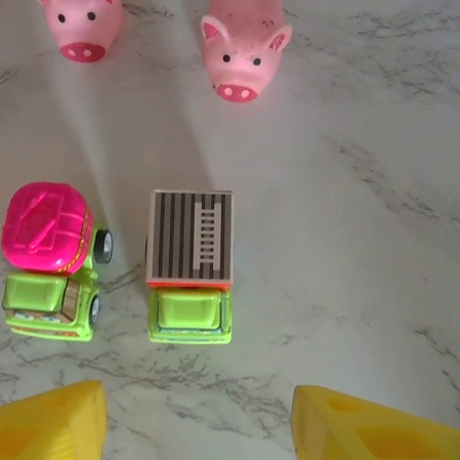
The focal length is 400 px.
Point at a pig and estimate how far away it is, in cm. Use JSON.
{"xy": [245, 35], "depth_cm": 14.4}
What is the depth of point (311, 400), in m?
0.079
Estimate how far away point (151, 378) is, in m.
0.149
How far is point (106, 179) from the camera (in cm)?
16.2
